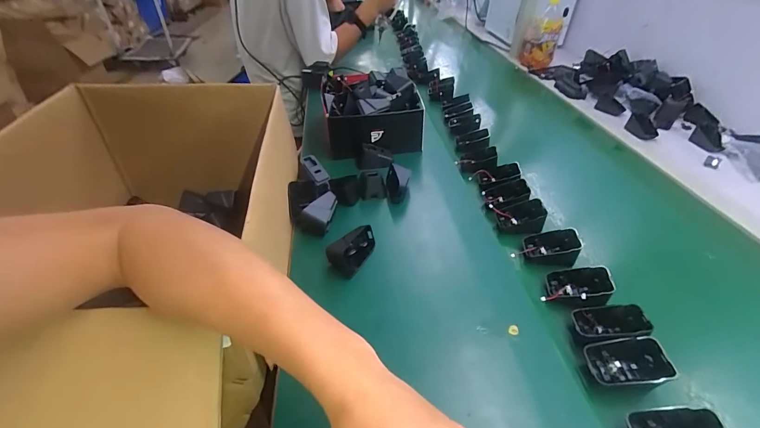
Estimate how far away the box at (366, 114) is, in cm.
75.7
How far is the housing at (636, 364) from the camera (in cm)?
35.8
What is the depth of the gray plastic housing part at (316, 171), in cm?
63.0
